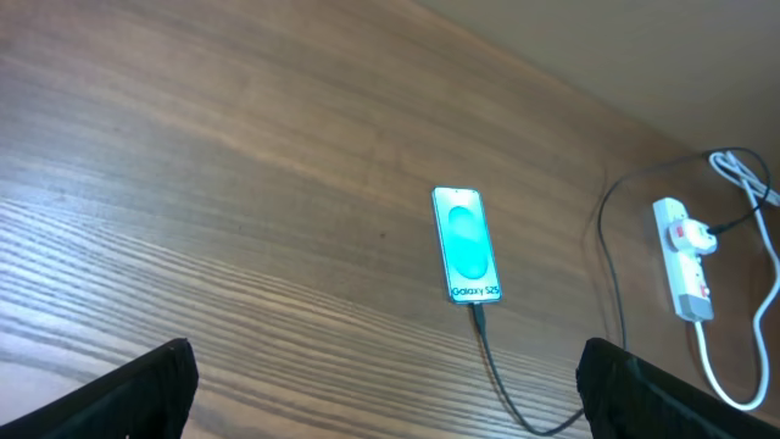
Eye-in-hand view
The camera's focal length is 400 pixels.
Q: how big is the phone lengthwise
Use centimeters. Roughly is fine. Return JSON.
A: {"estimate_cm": 14}
